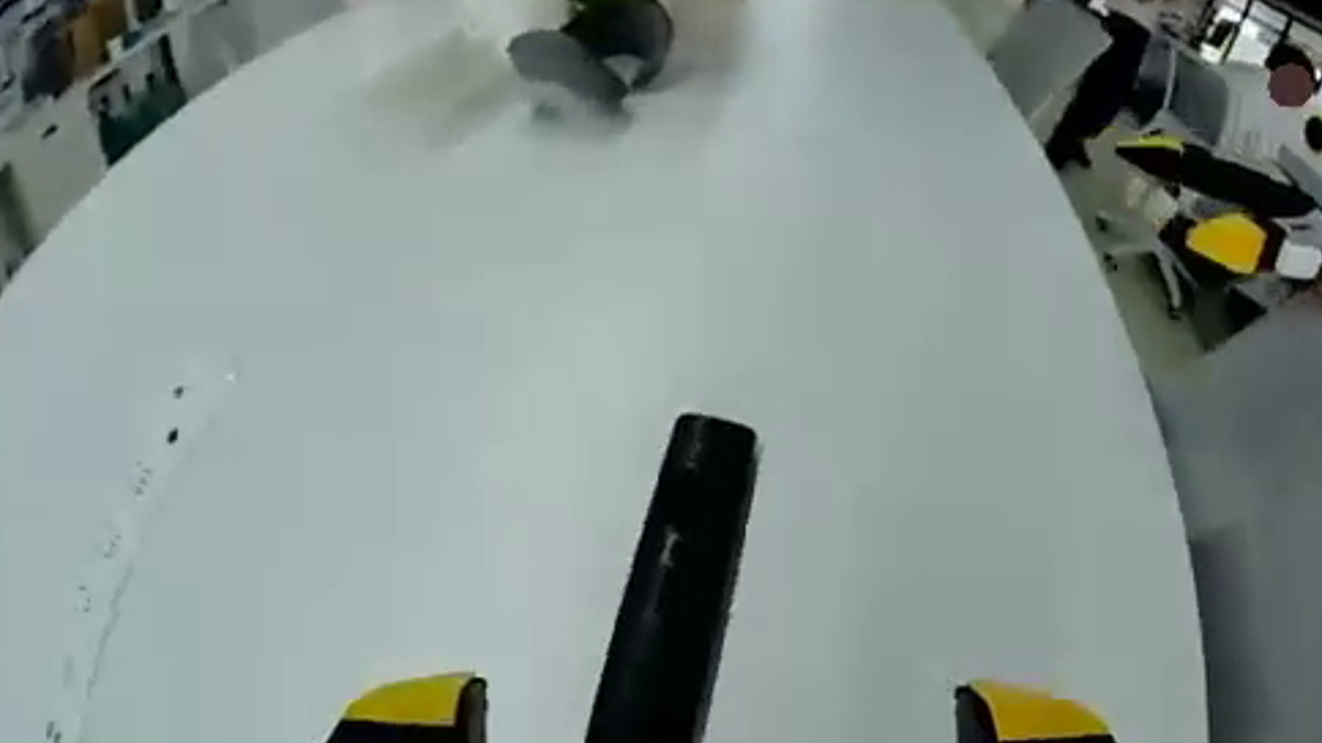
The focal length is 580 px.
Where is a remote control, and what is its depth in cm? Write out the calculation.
Position in the image: (676, 588)
Edge pixels: (629, 580), (729, 605)
Span in the image = sqrt((729 - 629)^2 + (605 - 580)^2) = 103 px
Real span ≈ 4.0 cm
Distance = focal length * real span / span in the image = 580 * 4.0 / 103 = 22.5 cm
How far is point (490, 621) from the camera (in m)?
0.203
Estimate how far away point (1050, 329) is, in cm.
36.2
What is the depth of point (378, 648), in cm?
18.5
